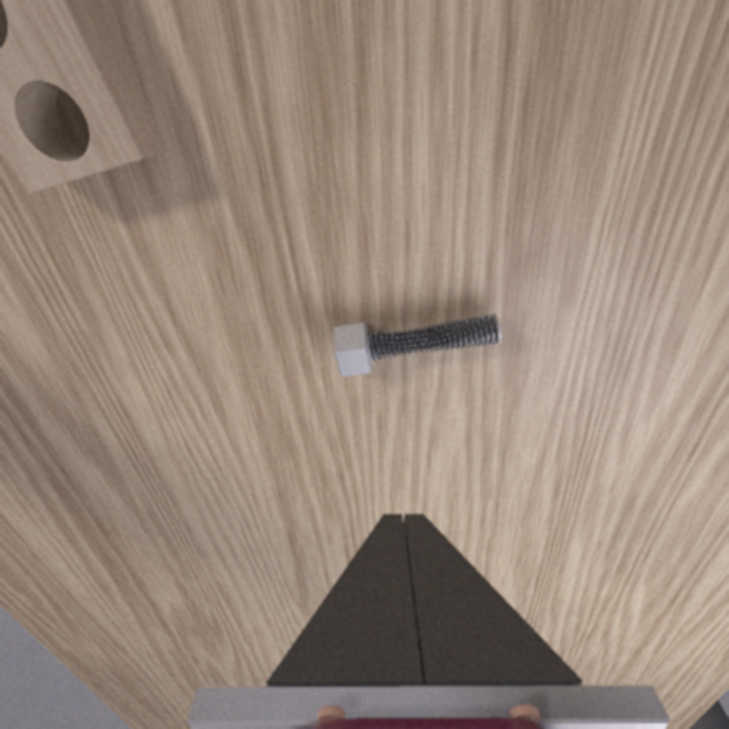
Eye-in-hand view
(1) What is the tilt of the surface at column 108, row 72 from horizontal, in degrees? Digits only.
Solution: 89
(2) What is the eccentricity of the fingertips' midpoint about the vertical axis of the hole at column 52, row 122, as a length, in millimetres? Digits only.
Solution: 159
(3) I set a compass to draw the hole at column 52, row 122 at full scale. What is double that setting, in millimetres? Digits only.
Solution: 26
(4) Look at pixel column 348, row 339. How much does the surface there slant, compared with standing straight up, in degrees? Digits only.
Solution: 30
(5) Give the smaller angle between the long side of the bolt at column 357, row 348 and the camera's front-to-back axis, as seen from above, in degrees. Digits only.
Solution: 77
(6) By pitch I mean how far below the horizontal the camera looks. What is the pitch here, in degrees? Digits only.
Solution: 56
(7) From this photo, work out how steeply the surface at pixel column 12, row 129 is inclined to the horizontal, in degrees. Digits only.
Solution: 1
